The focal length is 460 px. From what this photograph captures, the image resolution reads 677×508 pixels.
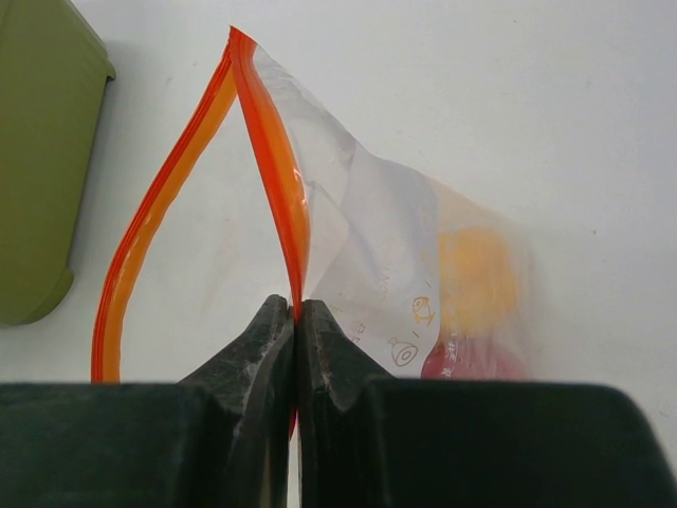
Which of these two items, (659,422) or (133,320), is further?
(133,320)

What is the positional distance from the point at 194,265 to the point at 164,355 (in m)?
0.09

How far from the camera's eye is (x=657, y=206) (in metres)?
0.35

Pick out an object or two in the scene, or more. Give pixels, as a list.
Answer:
- thin red-orange zipper strip [276, 180]

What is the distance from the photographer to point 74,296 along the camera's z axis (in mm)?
422

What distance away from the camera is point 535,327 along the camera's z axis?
336mm

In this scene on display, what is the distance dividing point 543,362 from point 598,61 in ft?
0.85

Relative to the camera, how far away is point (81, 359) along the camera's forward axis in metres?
0.40

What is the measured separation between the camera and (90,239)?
1.446 ft

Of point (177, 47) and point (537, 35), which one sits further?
point (177, 47)

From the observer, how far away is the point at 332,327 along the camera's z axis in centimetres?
11.6

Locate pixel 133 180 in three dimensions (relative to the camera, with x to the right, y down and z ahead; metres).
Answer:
(-0.212, -0.076, 0.455)

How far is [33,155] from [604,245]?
0.46 metres

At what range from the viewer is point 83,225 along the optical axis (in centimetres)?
44.8

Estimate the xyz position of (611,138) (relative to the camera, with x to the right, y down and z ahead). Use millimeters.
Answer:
(214, -91, 373)

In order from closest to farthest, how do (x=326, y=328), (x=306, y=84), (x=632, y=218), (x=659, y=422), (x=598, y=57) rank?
(x=326, y=328) < (x=659, y=422) < (x=632, y=218) < (x=598, y=57) < (x=306, y=84)

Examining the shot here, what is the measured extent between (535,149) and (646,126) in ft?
0.27

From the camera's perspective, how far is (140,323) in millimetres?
402
